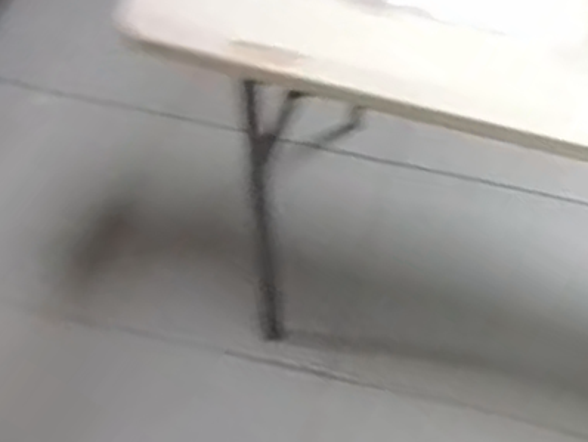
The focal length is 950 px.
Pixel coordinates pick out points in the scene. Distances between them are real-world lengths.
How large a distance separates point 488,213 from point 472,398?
0.317 meters

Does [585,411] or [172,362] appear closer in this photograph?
[585,411]

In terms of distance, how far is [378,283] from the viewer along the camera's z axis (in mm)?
1601

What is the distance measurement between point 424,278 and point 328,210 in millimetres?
202

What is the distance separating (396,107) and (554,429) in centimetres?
77.9

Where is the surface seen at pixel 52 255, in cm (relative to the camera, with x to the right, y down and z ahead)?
(-40.1, 5.1, 172.9)

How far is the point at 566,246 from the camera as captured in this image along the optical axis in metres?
1.592

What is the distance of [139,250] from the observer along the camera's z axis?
67.70 inches

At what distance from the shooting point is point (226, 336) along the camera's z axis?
1.624 m

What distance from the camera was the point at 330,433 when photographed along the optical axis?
5.043 feet

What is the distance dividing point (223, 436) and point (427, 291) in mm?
386

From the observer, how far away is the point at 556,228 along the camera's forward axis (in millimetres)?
1615

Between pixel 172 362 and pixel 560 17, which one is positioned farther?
pixel 172 362

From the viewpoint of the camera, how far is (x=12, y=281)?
1716 mm

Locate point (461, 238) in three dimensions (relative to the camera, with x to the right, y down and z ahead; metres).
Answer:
(0.286, 0.031, 1.616)

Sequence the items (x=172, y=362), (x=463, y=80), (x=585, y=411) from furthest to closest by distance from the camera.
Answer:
(x=172, y=362) > (x=585, y=411) > (x=463, y=80)

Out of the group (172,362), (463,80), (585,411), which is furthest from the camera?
(172,362)

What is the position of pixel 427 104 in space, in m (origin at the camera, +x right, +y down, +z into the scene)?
(0.124, -0.108, 0.873)

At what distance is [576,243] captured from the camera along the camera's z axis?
5.256ft

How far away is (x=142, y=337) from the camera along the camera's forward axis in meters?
1.657

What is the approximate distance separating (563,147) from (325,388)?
84.6cm

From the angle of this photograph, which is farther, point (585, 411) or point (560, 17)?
point (585, 411)

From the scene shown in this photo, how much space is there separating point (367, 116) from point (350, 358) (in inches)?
19.29
